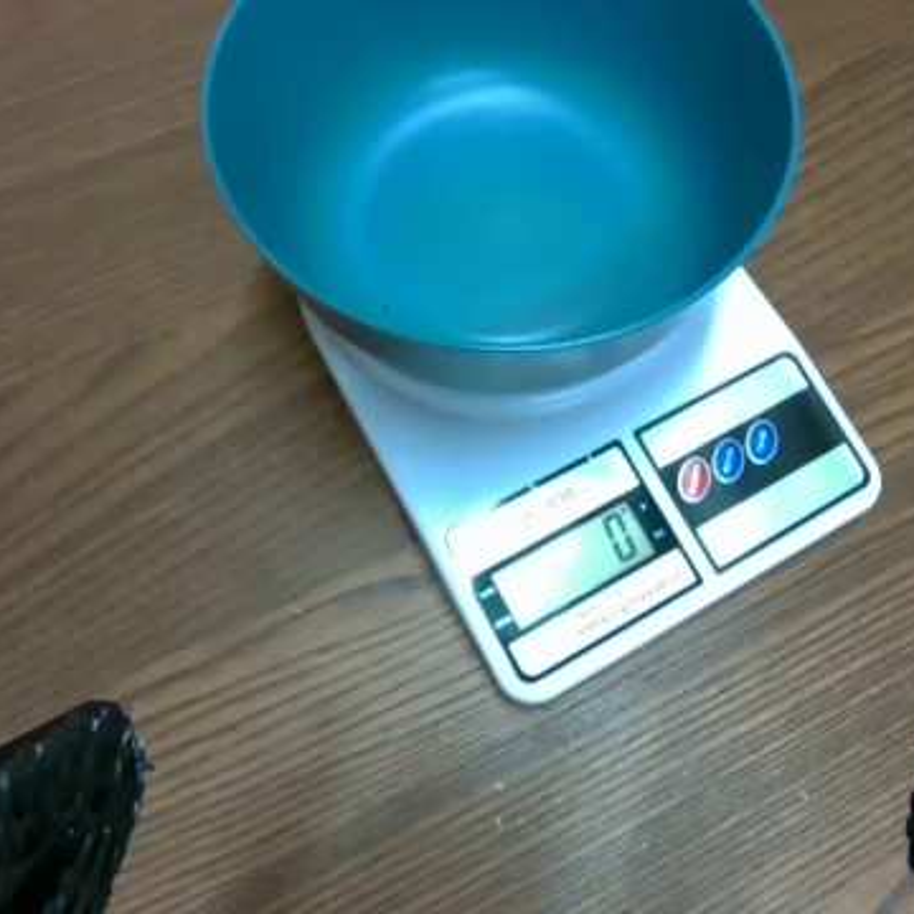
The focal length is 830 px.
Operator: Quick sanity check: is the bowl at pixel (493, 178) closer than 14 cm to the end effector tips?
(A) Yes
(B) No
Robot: B
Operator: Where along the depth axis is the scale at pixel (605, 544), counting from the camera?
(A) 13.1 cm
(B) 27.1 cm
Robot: B
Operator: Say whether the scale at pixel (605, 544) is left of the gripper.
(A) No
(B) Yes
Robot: A
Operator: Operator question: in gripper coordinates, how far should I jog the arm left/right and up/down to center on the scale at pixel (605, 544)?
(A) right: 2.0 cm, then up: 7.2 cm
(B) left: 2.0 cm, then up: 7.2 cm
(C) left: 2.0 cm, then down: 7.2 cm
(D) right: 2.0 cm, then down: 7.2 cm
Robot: D
